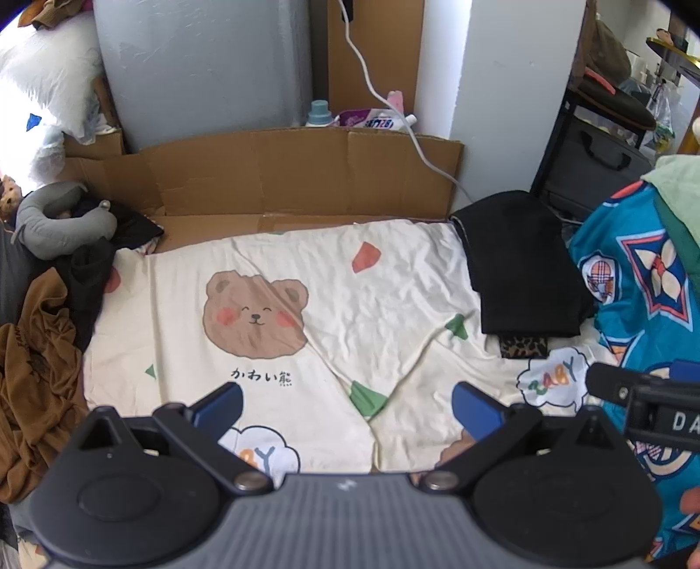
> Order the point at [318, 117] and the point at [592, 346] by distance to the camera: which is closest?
That would be the point at [592, 346].
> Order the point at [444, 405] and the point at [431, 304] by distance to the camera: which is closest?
That would be the point at [444, 405].
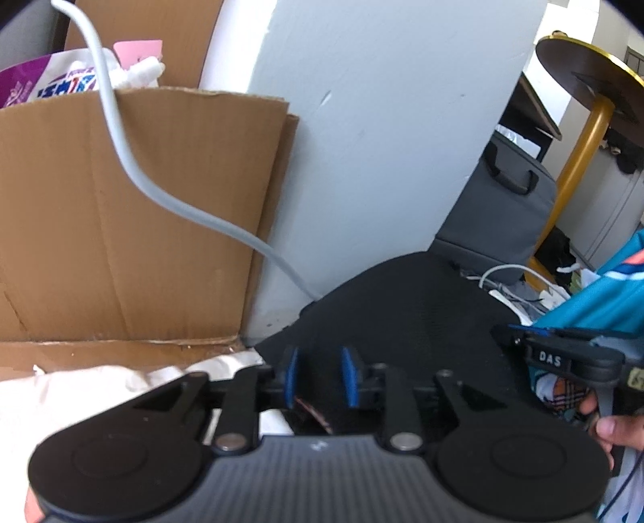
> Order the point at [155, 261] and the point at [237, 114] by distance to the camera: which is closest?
That would be the point at [237, 114].
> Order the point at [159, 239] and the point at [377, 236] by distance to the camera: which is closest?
That would be the point at [159, 239].
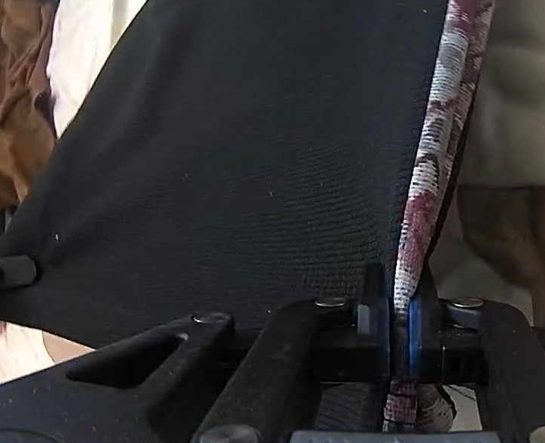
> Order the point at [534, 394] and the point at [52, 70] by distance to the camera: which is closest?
That would be the point at [534, 394].
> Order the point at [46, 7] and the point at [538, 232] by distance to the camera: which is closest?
That would be the point at [538, 232].
